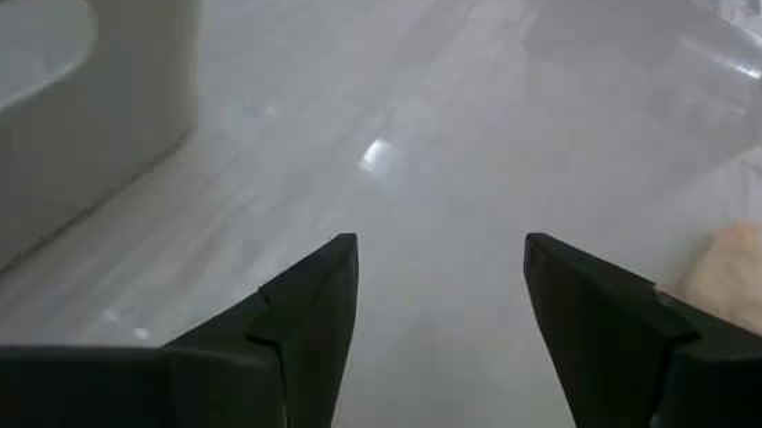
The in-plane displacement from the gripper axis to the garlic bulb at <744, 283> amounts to 106mm to the right and 28mm down.
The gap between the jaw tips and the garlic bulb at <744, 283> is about 114mm.
